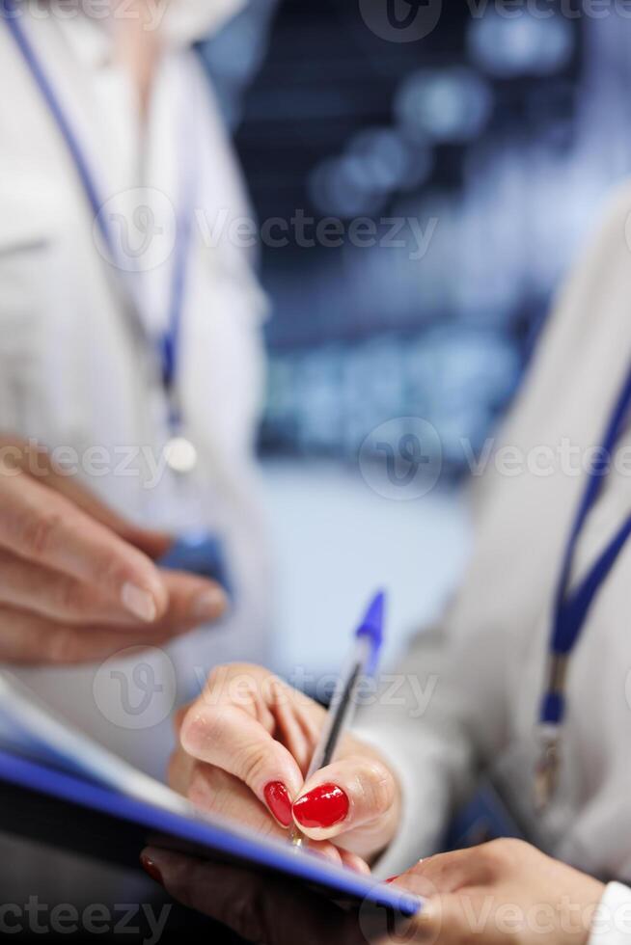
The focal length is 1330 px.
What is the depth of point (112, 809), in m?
0.40
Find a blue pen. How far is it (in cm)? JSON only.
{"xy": [347, 689], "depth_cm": 49.2}
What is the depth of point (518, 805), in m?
0.64
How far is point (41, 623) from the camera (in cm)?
56.2
